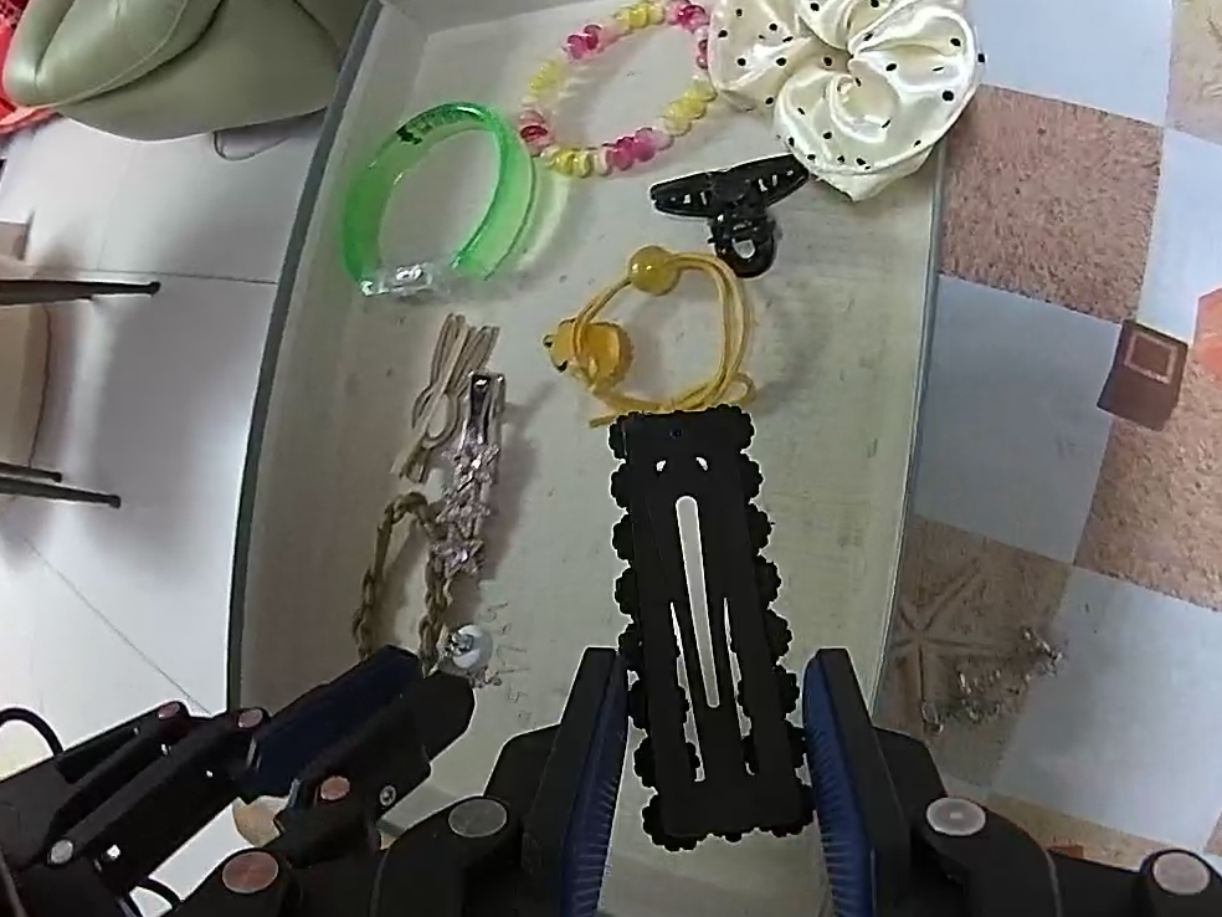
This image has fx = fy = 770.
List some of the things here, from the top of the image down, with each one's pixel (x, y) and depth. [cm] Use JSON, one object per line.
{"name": "green plastic bracelet", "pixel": [498, 234], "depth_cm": 22.4}
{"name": "yellow hair tie", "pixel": [596, 352], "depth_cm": 21.2}
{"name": "black claw clip", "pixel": [703, 645], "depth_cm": 13.8}
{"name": "silver hair clip", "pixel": [979, 695], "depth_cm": 18.2}

